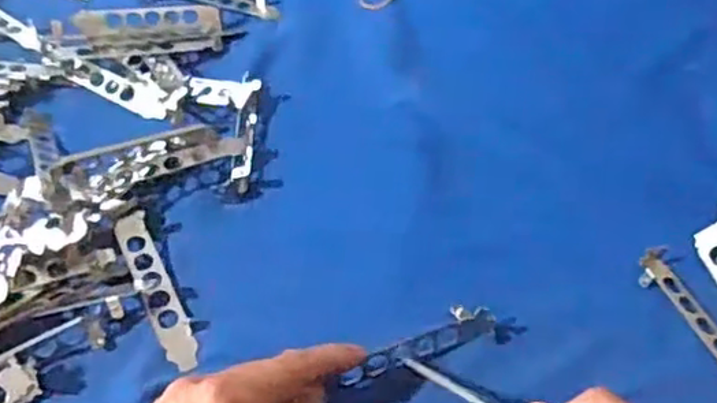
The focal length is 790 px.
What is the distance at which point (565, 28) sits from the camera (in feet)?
2.08

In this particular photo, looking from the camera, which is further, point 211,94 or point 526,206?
point 211,94

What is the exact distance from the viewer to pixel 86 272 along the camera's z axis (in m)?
0.50

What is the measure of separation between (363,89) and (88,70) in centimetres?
21.5

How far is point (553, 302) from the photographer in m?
0.47

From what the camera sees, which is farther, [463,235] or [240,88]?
[240,88]

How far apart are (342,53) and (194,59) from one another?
116 mm

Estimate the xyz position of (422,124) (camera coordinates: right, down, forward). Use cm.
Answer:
(4.7, -5.6, 57.5)

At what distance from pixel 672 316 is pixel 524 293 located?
0.09m

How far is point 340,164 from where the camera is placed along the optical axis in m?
0.56

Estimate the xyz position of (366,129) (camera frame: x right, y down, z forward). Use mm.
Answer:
(6, -52, 574)

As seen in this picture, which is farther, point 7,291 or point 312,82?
point 312,82

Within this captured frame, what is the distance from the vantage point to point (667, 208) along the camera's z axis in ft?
1.67

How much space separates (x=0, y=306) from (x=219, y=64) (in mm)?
247

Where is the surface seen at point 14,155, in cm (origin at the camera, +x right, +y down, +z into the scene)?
(-24.8, -3.4, 58.3)

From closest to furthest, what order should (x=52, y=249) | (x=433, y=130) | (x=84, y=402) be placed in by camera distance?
(x=84, y=402)
(x=52, y=249)
(x=433, y=130)

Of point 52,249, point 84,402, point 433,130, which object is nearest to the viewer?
point 84,402

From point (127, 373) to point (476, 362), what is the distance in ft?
0.66

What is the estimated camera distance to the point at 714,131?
552mm

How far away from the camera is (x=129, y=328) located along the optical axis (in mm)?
475

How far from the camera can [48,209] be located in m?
0.52

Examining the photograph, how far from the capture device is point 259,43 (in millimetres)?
646

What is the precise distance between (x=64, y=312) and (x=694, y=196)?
40.5 centimetres
